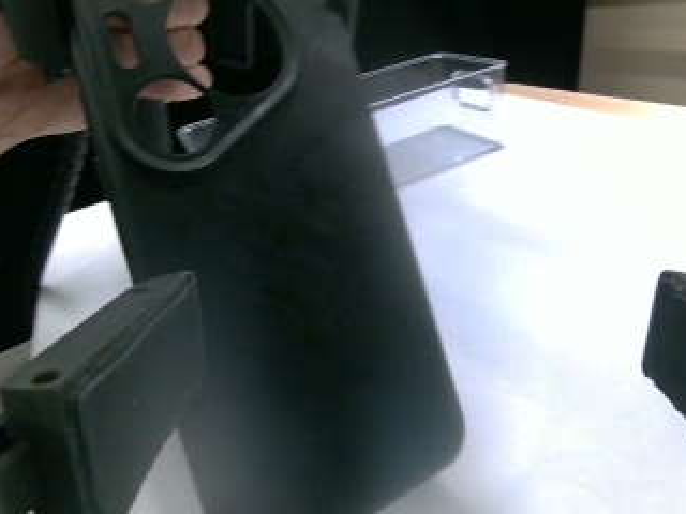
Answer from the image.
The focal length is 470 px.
camera range to the spot at pixel (558, 78): 130.0 cm.
further back: the spot at pixel (97, 288) or the spot at pixel (582, 31): The spot at pixel (582, 31).
the spot at pixel (314, 412) z-depth: 12.3 cm.
